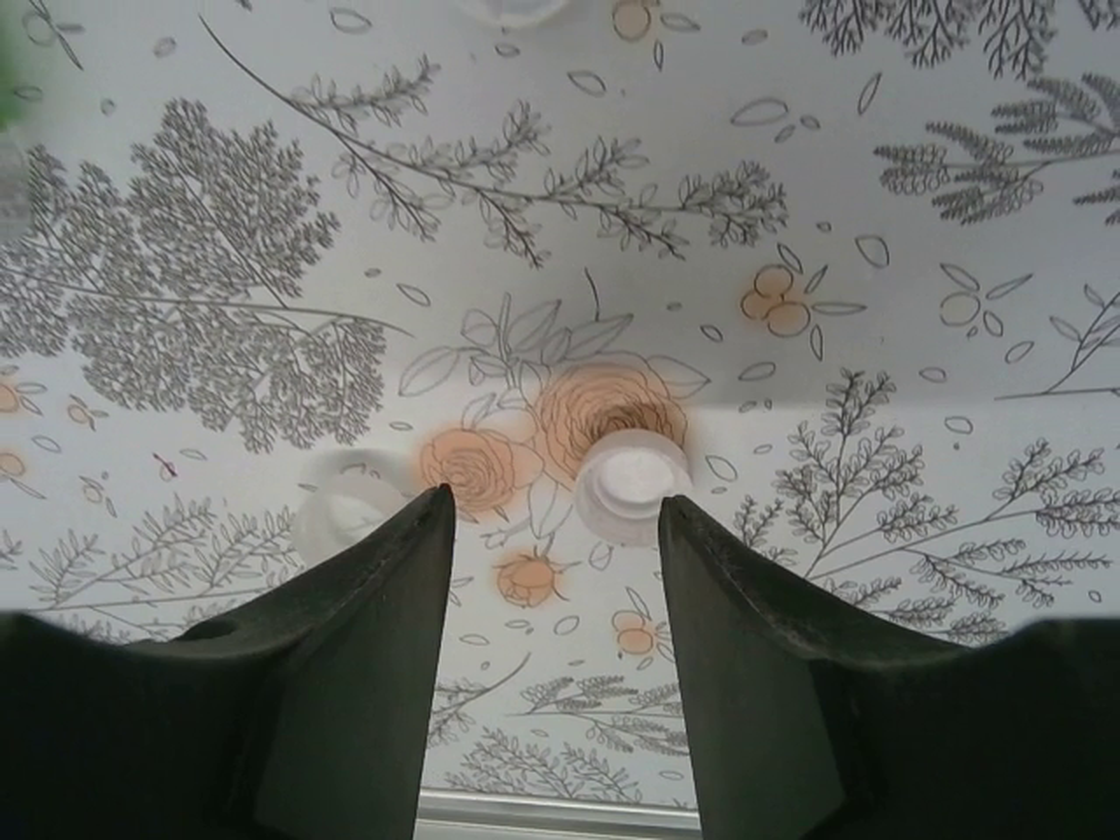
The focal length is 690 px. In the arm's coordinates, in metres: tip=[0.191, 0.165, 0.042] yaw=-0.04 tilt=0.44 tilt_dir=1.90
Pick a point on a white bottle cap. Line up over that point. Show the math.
White bottle cap: at (636, 468)
Where the gripper would land: (579, 433)
Offset right in the image ≈ 0.015 m
Offset up in the image ≈ -0.003 m
Image right, in the arm's axes = (cos(yaw), sin(yaw)) = (cos(-0.04), sin(-0.04)) = (0.999, -0.040)
Image up, in the arm's axes = (-sin(yaw), cos(yaw)) = (0.040, 0.999)
Move = offset right * image right + offset up * image up = 0.015 * (0.999, -0.040) + (-0.003) * (0.040, 0.999) = (0.015, -0.004) m
Goal = tip + move = (0.191, 0.165) + (0.015, -0.004) = (0.206, 0.161) m
Length of the move = sqrt(0.015^2 + (-0.004)^2) = 0.016 m
Already lined up (within 0.02 m)? 0.016 < 0.02, so yes
